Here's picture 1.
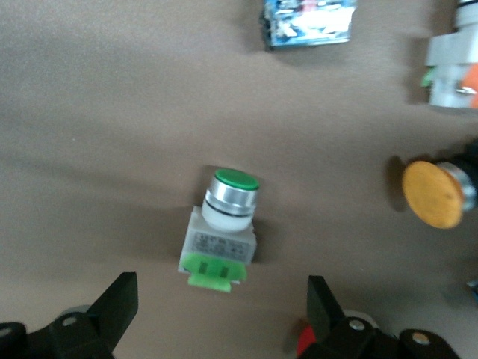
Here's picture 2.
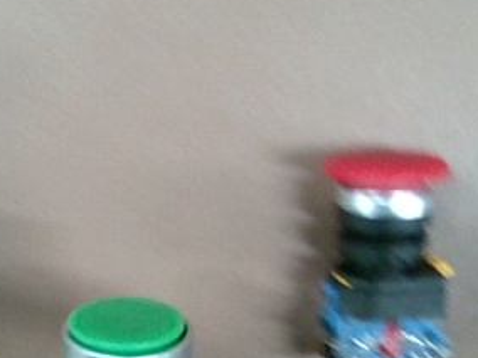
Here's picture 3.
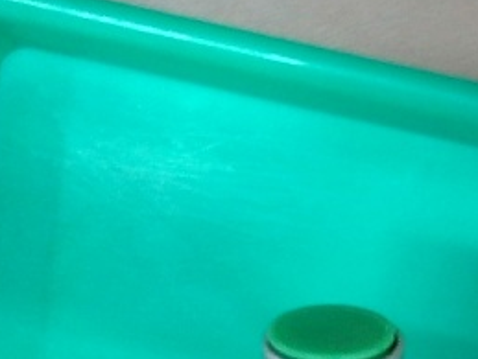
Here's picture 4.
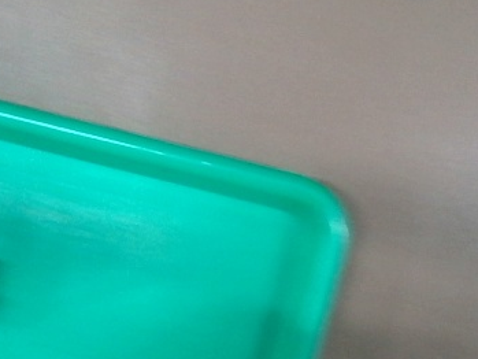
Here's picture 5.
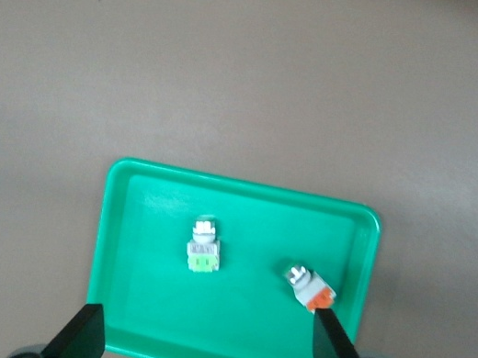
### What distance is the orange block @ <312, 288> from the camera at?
Around 420 millimetres.

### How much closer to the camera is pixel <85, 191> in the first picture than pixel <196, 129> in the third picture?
84 millimetres.

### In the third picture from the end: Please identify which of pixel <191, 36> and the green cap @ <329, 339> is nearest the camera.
The green cap @ <329, 339>.

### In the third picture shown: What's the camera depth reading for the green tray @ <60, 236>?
Around 271 millimetres.

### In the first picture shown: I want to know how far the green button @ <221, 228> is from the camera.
Around 154 millimetres.

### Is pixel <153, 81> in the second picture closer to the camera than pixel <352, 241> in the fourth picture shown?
Yes.

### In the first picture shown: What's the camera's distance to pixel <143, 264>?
Around 187 millimetres.

